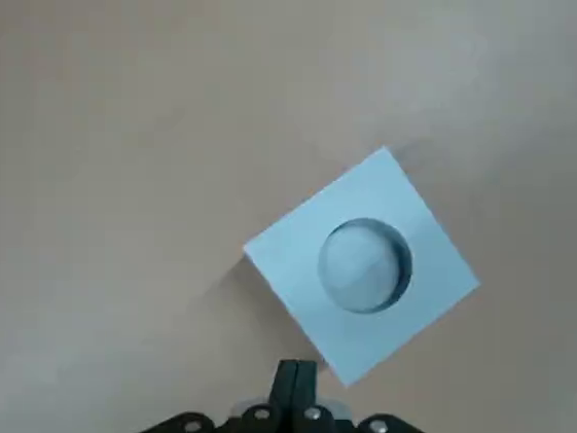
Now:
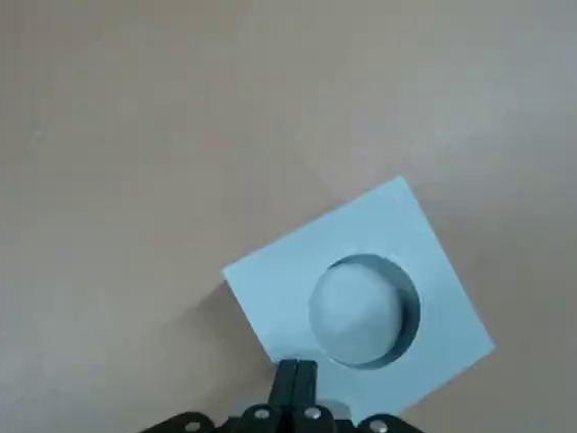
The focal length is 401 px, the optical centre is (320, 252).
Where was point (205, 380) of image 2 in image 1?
[241, 336]
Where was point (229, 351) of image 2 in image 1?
[259, 310]
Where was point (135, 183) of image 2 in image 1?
[157, 176]
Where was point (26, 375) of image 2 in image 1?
[97, 348]
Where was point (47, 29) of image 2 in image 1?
[59, 47]
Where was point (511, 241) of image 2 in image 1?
[501, 185]
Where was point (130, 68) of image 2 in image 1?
[135, 72]
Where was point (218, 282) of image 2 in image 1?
[239, 257]
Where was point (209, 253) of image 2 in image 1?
[229, 229]
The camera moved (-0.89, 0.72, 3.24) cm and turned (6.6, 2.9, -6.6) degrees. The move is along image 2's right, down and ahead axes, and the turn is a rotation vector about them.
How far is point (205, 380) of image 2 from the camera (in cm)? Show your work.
In image 1: (241, 336)
Lens distortion: small
Corrected for the turn = (241, 336) rotated by (-6.6, -2.9, 6.6) degrees = (205, 375)
Shift in y = 375 - 380 = -5 px, too small to triangulate
Depth by eye ≈ 23.5 cm
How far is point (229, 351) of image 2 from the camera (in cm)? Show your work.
In image 1: (259, 310)
Lens distortion: small
Corrected for the turn = (259, 310) rotated by (-6.6, -2.9, 6.6) degrees = (227, 350)
Shift in x = 227 - 229 = -2 px, too small to triangulate
Depth by eye ≈ 23.8 cm
